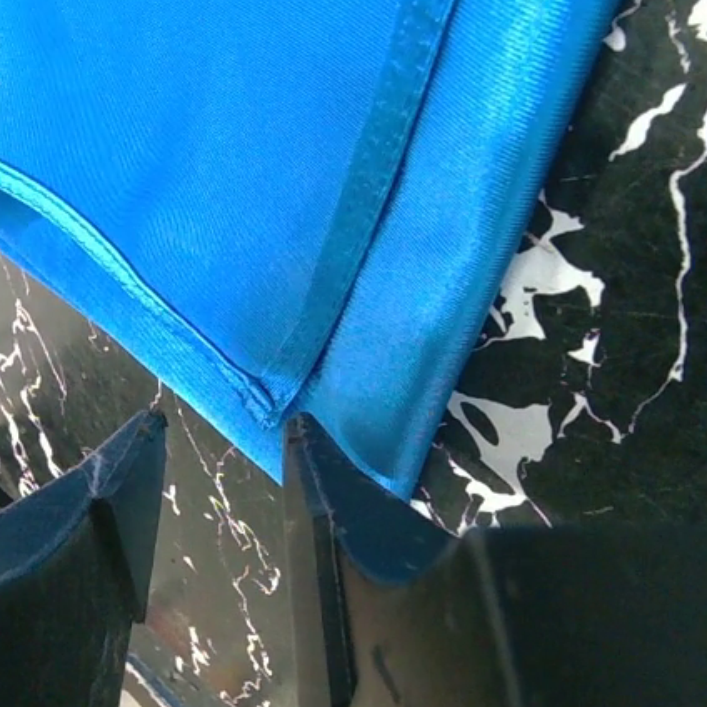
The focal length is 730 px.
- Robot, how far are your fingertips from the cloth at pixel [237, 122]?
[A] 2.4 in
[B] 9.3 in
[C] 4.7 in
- A
